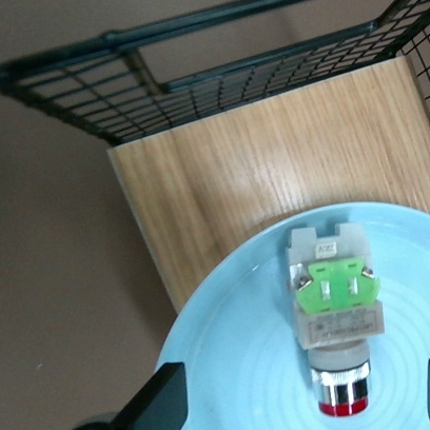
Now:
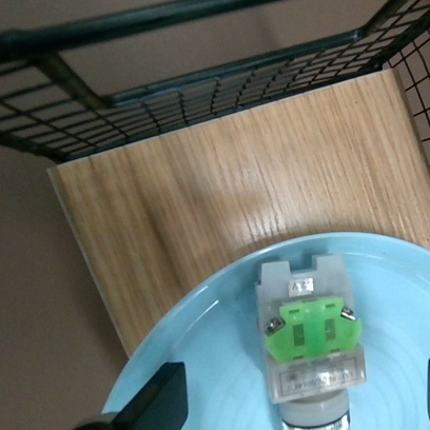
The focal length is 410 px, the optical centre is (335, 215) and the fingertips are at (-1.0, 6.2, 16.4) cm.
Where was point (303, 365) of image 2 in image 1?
[329, 316]
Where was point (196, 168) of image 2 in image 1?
[232, 148]
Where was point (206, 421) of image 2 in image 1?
[244, 369]
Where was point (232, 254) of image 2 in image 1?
[264, 223]
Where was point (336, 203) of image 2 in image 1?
[356, 179]
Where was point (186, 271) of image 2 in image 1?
[224, 238]
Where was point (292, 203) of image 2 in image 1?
[316, 179]
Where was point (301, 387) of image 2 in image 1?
[328, 335]
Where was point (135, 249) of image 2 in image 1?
[181, 219]
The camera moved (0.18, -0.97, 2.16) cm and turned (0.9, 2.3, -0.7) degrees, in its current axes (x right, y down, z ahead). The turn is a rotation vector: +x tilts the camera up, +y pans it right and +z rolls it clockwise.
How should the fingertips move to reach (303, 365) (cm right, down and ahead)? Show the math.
Match in image 1: (329, 316)
Lens distortion: small
Without the rotation = (329, 316) rotated by (-0.9, -2.3, 0.7) degrees = (311, 323)
Disparity in y = 323 − 365 = -42 px
Pixels from centre = 323 − 215 = 108 px
Depth = (focal length × move down − pixels from centre × move ahead) ÷ disparity = (410 × (-0.97) − 108 × 2.16) ÷ (-42) = (-397.7 − 233.28) ÷ (-42) = -630.98 ÷ (-42) = 15.0 cm
Right of the camera = (x − centre x) × depth ÷ focal length = (303 − 335) × 15.0 ÷ 410 = -1.2 cm
Down from the camera = (y − centre y) × depth ÷ focal length = (365 − 215) × 15.0 ÷ 410 = 5.5 cm
From the fingertips = (right, down, depth) − fingertips = (-1.2, 5.5, 15.0) − (-1.0, 6.2, 16.4) = (-0.2, -0.7, -1.4) cm
Between the fingers? yes
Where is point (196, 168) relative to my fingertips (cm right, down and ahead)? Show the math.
Match in image 1: (232, 148)
Lens distortion: small
Without the rotation = (232, 148) rotated by (-0.9, -2.3, 0.7) degrees = (215, 153)
Disparity in x = 215 − 196 = 19 px
Pixels from centre = 215 − 335 = -120 px
Depth = (focal length × move right − pixels from centre × move ahead) ÷ disparity = (410 × 0.18 − (-120) × 2.16) ÷ 19 = (73.8 − (-259.2)) ÷ 19 = 333 ÷ 19 = 17.5 cm
Right of the camera = (x − centre x) × depth ÷ focal length = (196 − 335) × 17.5 ÷ 410 = -5.9 cm
Down from the camera = (y − centre y) × depth ÷ focal length = (168 − 215) × 17.5 ÷ 410 = -2.0 cm
From the fingertips = (right, down, depth) − fingertips = (-5.9, -2.0, 17.5) − (-1.0, 6.2, 16.4) = (-4.9, -8.2, 1.1) cm
Between the fingers? no
